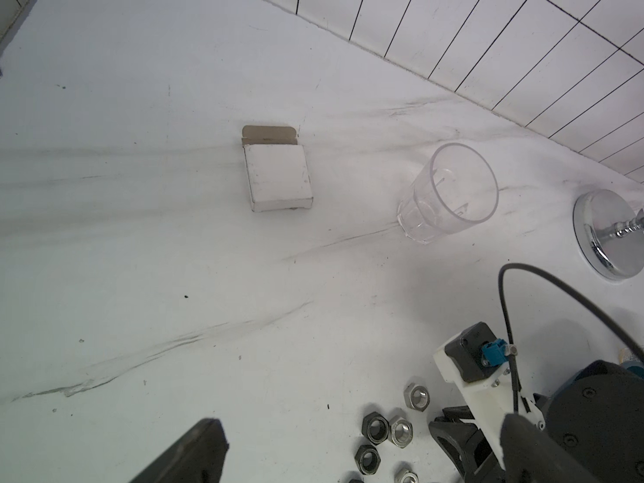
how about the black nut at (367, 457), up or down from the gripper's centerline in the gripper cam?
Down, in its own frame.

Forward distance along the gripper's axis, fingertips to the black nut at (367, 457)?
11.0cm in the pointing direction.

